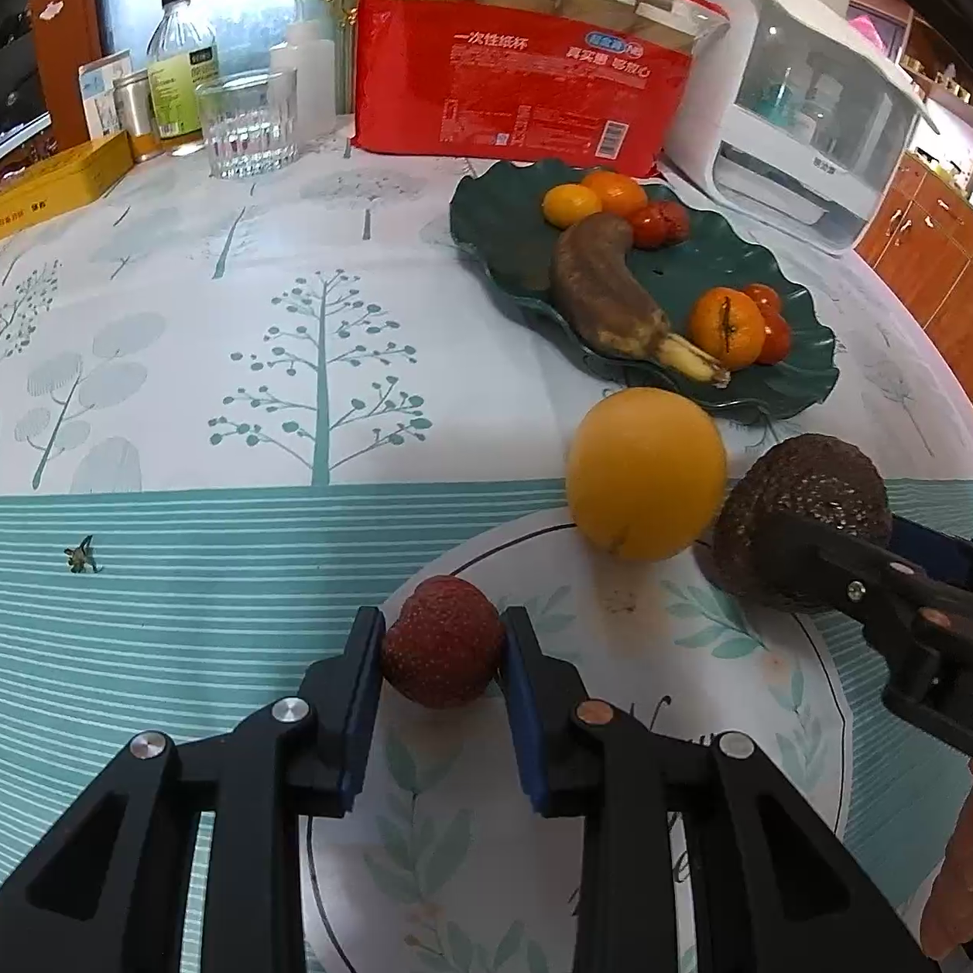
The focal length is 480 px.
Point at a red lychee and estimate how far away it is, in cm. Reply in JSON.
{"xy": [441, 649], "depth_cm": 10.0}
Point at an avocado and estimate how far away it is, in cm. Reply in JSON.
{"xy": [805, 489], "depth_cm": 11.2}
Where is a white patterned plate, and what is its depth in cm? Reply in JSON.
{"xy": [721, 693], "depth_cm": 12.8}
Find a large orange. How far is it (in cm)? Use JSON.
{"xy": [644, 474], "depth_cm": 12.0}
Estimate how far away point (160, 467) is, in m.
0.156
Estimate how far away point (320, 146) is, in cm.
33.0
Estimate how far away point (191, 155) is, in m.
0.333
